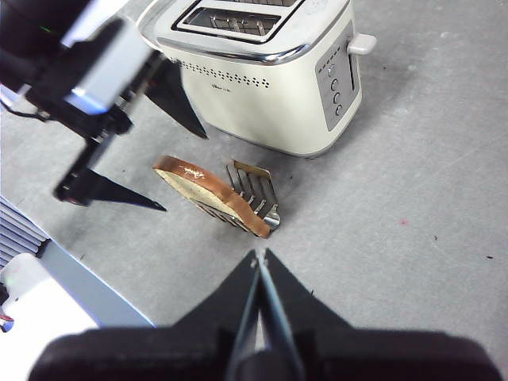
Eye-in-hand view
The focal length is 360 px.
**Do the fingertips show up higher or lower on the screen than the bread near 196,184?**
The fingertips are lower in the frame.

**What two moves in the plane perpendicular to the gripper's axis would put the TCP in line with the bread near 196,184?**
Go 2.5 inches to the left and 2.1 inches down.

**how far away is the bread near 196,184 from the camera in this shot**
Estimated at 14.1 inches.

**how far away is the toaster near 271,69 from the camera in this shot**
Estimated at 14.8 inches.

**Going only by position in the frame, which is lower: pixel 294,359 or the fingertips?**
In the frame, pixel 294,359 appears lower than the fingertips.

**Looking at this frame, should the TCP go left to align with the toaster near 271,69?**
no

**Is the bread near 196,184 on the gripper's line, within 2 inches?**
no

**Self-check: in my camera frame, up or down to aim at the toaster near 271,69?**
The gripper should go up.

